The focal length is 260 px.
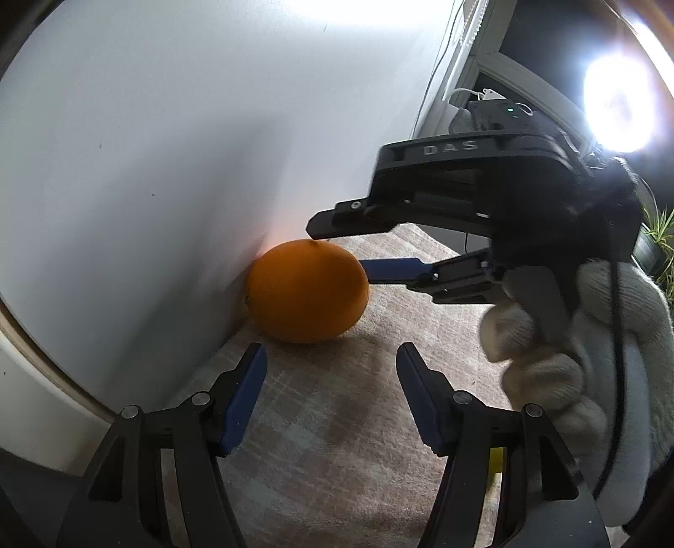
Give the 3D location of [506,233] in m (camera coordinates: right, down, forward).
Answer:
(0.074, -0.020, 0.091)

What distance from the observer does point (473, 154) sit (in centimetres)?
8.3

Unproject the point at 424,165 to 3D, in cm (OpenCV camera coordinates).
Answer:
(3.8, -4.7, 9.4)

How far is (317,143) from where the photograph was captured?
139mm

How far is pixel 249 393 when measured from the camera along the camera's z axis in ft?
0.297

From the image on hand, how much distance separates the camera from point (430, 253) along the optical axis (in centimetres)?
28.8

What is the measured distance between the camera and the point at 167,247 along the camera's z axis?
81mm

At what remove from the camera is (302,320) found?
5.38 inches

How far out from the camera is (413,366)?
0.095 meters

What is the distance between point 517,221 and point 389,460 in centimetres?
13.5

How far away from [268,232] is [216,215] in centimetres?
5.0

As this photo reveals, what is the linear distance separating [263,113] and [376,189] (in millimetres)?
61

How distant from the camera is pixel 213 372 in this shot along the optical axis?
0.432 feet

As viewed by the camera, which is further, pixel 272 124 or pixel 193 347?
pixel 193 347

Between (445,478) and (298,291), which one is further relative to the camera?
(298,291)

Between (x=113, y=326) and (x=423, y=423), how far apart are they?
0.379 feet

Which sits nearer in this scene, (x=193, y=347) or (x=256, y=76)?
(x=256, y=76)
